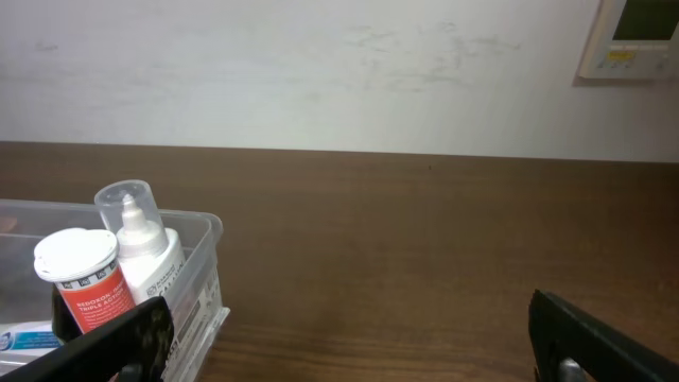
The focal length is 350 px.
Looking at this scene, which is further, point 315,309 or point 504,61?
point 504,61

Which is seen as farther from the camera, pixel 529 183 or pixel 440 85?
pixel 440 85

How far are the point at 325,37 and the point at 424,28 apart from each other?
6.06 inches

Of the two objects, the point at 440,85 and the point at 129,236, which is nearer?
the point at 129,236

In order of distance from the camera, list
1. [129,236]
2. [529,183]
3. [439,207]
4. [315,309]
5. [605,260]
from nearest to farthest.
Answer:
[129,236]
[315,309]
[605,260]
[439,207]
[529,183]

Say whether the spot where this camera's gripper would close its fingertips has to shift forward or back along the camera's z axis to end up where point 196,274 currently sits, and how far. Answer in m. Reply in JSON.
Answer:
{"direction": "forward", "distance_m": 0.129}

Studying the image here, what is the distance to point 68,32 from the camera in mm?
563

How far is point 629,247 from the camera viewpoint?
0.391 metres

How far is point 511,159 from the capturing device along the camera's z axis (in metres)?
0.602

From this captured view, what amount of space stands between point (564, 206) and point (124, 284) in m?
0.514

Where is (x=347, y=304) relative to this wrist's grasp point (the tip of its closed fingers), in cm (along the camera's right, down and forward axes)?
(1.0, 7.0, 22.3)

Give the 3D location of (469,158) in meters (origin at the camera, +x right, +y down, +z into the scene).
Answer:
(0.234, -0.055, 0.605)

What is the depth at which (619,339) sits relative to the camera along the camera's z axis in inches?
2.57

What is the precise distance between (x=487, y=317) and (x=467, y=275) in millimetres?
54

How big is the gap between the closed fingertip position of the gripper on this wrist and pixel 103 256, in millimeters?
130

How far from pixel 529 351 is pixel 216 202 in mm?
442

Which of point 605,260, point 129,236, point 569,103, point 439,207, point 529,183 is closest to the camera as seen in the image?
point 129,236

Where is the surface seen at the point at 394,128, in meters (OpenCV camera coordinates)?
(0.101, -0.107, 0.604)

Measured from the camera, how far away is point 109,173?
546mm

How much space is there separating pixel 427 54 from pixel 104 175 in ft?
1.782

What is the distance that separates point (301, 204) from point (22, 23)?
560 mm

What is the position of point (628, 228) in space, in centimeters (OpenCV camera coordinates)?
(36.4, 4.8, 42.5)

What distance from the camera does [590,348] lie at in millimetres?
67

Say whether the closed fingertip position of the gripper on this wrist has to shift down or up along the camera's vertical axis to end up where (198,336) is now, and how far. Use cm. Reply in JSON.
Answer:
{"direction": "down", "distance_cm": 7.0}

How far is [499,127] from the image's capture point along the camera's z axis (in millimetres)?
589

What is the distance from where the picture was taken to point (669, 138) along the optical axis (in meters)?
0.574

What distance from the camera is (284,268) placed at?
357mm
